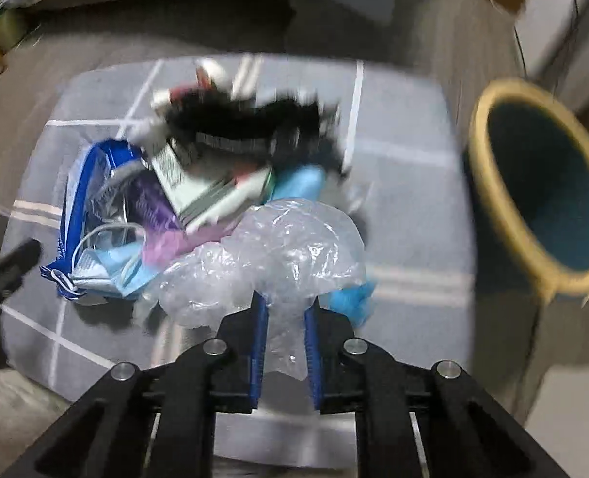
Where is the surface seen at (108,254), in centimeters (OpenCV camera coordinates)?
(-13.6, 1.3, 18.9)

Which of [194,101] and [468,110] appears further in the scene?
[468,110]

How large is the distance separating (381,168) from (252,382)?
9.21 inches

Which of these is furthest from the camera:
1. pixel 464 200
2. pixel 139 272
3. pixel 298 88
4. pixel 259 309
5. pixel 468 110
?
pixel 468 110

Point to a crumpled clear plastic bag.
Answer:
(275, 251)

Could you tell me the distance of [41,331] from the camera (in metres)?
0.210

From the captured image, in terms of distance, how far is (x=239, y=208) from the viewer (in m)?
0.195

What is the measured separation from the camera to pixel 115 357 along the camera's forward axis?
8.31 inches

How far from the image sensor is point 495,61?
64.2 cm

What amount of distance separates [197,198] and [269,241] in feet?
0.328

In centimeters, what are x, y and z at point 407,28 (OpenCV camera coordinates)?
(33.4, -59.8, 65.6)

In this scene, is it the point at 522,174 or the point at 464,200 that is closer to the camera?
the point at 464,200

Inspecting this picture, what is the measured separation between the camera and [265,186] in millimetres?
194

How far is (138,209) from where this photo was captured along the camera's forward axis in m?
0.226

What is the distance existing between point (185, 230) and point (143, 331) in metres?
0.103

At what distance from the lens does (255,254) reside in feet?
0.419

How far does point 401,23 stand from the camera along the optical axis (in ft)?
2.166

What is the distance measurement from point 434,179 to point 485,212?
0.060 m
